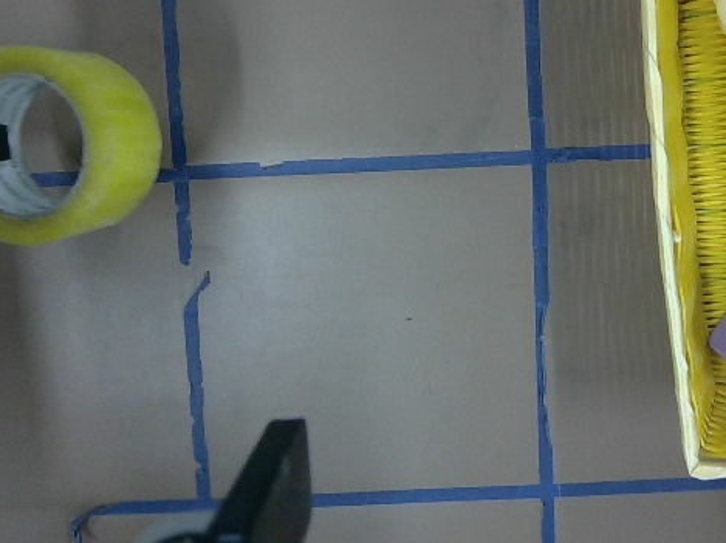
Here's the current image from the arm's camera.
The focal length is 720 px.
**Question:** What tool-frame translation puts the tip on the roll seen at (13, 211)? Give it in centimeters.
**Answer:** 27.7cm to the left / 1.0cm up / 25.1cm forward

